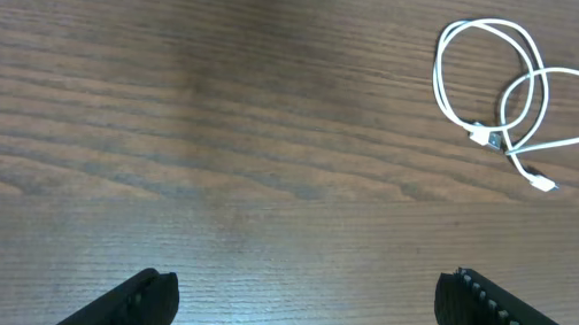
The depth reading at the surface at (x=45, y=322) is 22.1 cm.
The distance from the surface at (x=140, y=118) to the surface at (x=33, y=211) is 8.0 cm.
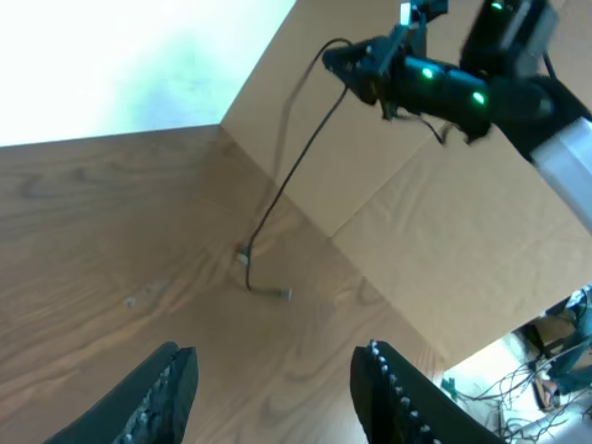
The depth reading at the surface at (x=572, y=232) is 76.6 cm.
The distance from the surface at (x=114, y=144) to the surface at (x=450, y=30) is 66.9 cm.
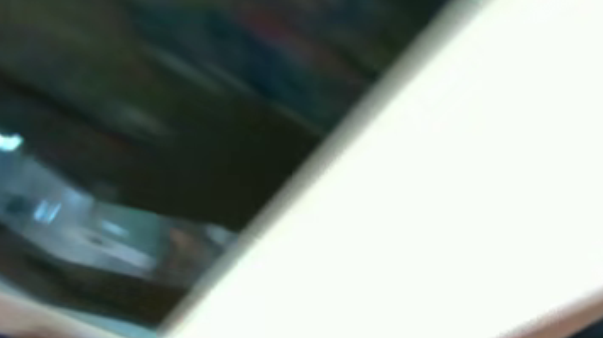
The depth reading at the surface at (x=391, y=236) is 68.2 cm.
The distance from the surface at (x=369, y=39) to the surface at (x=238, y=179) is 53.9 cm.
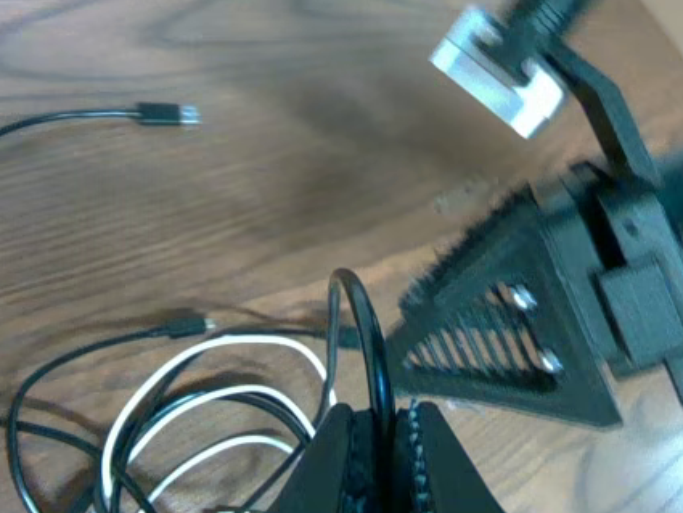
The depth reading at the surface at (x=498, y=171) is 47.0 cm.
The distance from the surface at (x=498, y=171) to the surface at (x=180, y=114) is 27.5 cm.
